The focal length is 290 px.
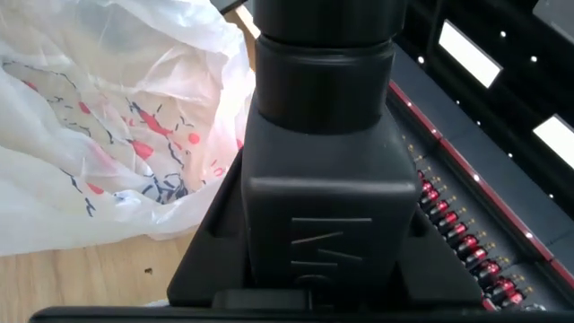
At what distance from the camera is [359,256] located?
0.218ft

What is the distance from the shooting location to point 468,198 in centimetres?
176.7

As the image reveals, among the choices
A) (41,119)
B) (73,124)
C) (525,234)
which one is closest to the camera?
(41,119)

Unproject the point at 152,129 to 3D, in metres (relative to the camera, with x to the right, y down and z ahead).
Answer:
(-0.151, -0.038, 0.336)

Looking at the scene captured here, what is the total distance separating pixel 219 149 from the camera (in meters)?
0.35

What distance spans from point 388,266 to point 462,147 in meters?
2.09

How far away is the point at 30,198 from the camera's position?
105 millimetres

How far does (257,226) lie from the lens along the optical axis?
61mm

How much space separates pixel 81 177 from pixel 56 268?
0.184 ft

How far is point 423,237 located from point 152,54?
36.2cm

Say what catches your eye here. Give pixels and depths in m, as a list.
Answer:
- black bottle [324, 206]: 0.058 m
- white shopping bag [107, 161]: 0.212 m

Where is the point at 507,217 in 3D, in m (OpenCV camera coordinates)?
(1.250, 0.309, 1.637)

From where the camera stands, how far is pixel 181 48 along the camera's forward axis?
351 mm

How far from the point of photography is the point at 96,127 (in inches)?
10.09

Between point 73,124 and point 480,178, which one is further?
point 480,178

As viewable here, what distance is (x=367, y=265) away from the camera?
6.8 centimetres

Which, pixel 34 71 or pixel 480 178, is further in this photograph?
pixel 480 178

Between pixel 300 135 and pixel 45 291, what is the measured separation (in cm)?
16.3
